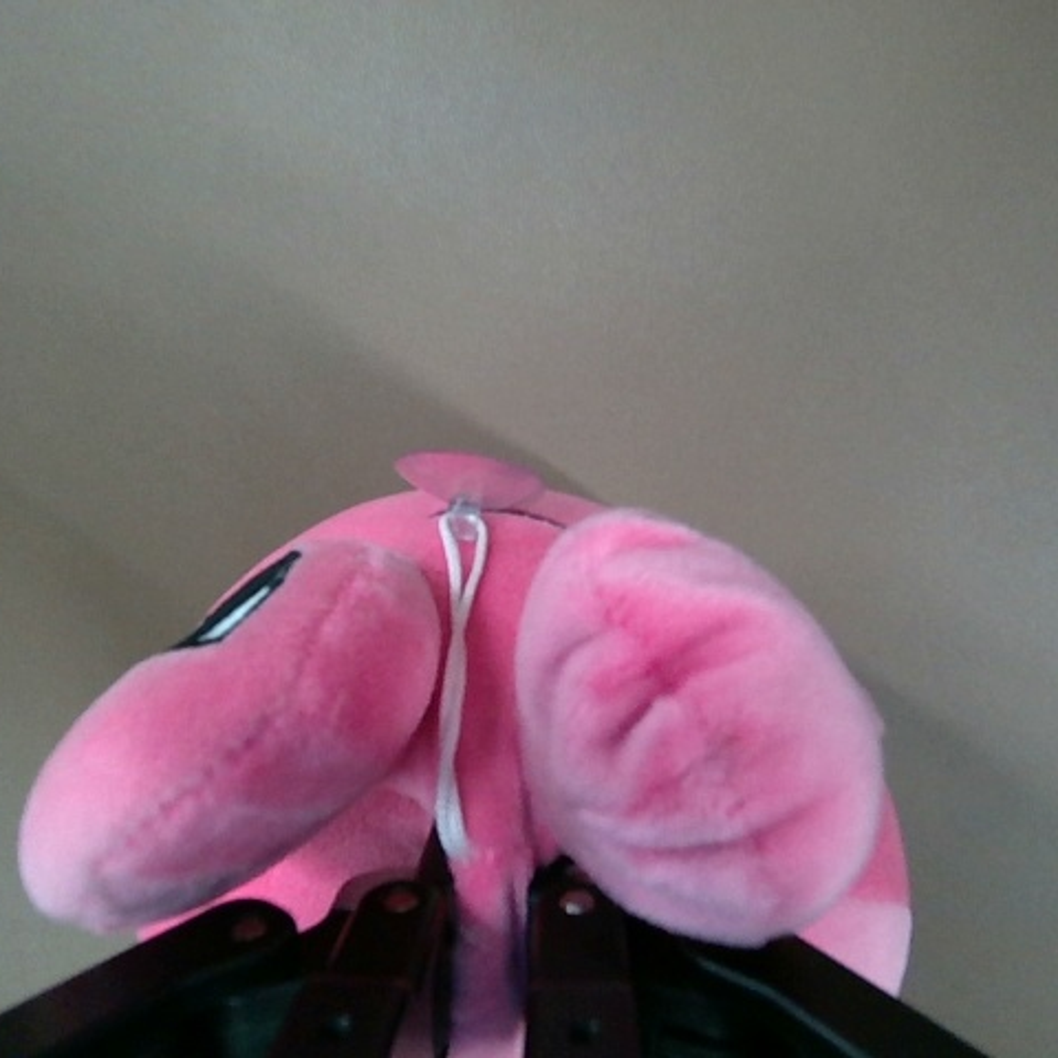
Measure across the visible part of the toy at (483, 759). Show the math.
True span ≈ 13.1 cm
Edges: (169, 651), (906, 906)
Span in pixels = √((906 − 169)² + (906 − 651)²) = 780 px
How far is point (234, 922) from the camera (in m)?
0.110
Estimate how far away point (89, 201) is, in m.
0.249
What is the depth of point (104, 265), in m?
0.252
